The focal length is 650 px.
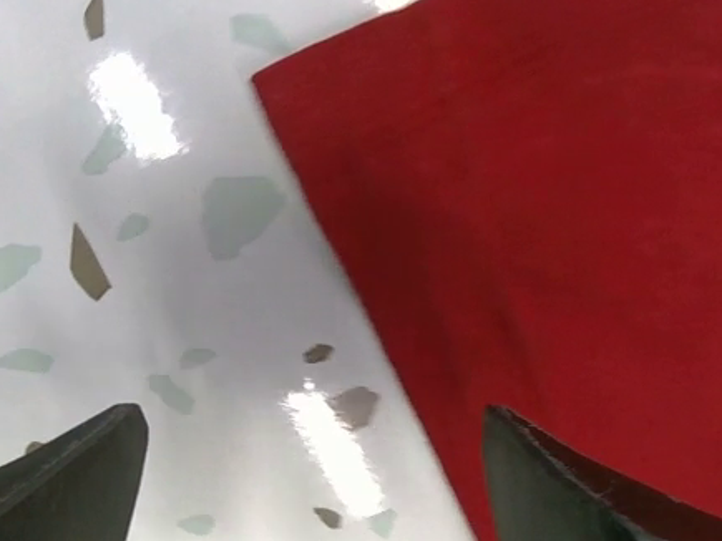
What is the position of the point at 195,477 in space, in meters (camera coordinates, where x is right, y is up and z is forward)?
(-0.045, -0.056, 0.170)

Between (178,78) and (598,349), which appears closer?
(178,78)

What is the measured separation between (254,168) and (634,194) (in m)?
0.09

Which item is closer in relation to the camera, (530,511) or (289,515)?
(530,511)

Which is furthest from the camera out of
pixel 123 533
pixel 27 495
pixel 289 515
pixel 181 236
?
pixel 289 515

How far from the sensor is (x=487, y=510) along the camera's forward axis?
0.18 meters

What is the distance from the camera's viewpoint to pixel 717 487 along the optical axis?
17.9 centimetres

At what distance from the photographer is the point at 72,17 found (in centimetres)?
14.0

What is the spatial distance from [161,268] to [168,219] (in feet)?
0.04

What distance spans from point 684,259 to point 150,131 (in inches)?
5.20

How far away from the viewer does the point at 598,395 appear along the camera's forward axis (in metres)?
0.17

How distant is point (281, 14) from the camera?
14.3 centimetres

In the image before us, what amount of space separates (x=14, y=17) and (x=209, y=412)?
0.10m

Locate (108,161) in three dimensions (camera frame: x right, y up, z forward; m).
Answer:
(-0.058, 0.025, 0.148)

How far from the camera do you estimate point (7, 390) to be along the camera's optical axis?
6.31 inches

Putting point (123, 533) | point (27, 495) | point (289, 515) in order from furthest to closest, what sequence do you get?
point (289, 515), point (123, 533), point (27, 495)

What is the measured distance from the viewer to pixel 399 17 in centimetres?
14.5

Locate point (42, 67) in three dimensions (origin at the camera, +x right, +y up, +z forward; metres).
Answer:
(-0.070, 0.044, 0.142)

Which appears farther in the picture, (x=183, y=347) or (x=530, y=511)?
(x=183, y=347)

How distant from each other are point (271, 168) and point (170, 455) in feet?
0.26

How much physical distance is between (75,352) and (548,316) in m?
0.12

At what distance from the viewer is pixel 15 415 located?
0.16 m

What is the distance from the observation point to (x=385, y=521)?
17.7 centimetres
